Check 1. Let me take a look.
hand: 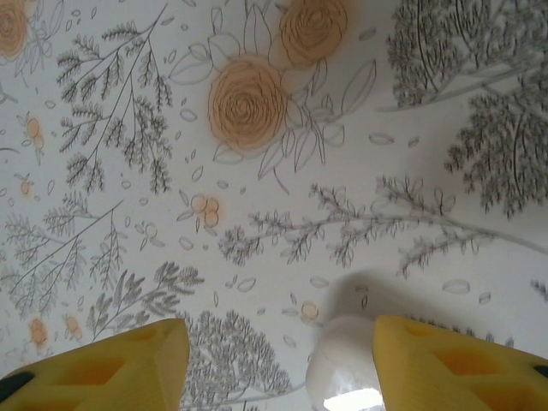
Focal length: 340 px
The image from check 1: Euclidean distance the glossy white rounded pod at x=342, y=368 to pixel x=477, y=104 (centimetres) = 10
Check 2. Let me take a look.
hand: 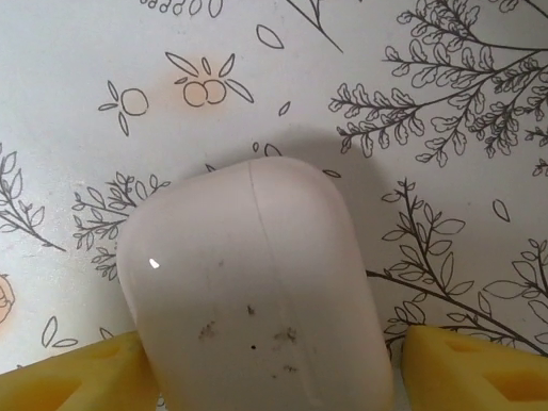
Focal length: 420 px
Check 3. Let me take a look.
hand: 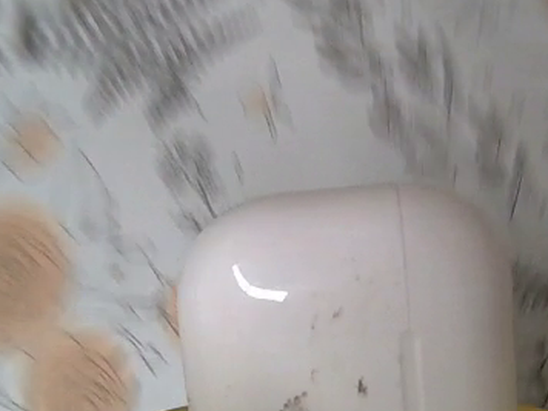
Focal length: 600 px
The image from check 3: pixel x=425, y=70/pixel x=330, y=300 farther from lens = pixel x=425, y=70
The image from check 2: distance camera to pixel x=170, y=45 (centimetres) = 8
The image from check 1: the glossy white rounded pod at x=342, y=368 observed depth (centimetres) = 12
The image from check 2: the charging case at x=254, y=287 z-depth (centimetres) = 8
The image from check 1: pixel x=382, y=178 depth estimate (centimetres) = 12
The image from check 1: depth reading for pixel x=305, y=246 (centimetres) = 14
